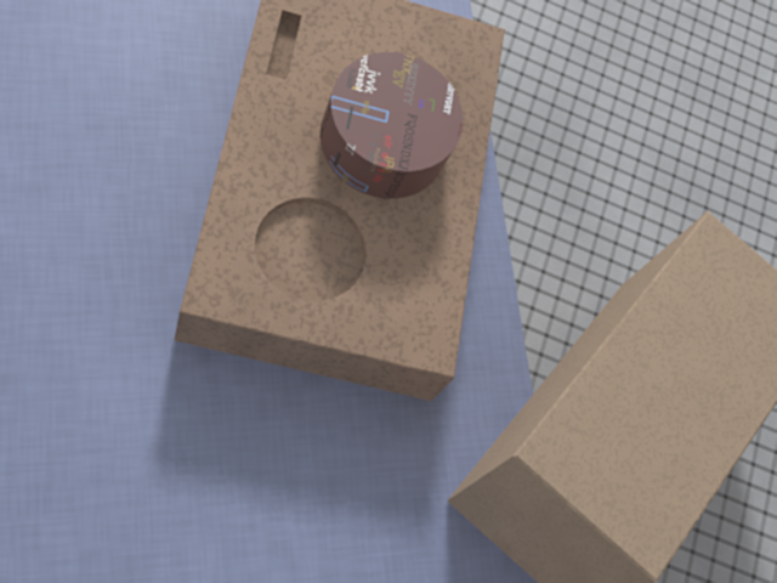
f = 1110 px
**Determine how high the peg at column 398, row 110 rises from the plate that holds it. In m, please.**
0.022 m

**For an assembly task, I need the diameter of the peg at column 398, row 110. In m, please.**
0.049 m

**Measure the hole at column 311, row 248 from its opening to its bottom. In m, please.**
0.004 m

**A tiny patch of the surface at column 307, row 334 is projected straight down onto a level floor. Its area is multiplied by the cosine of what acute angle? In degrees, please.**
1 degree

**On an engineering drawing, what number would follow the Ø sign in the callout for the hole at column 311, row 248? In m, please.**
0.040 m

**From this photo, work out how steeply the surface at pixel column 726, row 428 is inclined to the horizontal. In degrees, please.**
0 degrees

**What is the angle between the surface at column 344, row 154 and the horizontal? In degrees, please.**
90 degrees

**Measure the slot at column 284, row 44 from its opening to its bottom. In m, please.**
0.005 m

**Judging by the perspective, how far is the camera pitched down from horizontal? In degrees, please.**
64 degrees

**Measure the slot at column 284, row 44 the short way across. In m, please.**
0.008 m

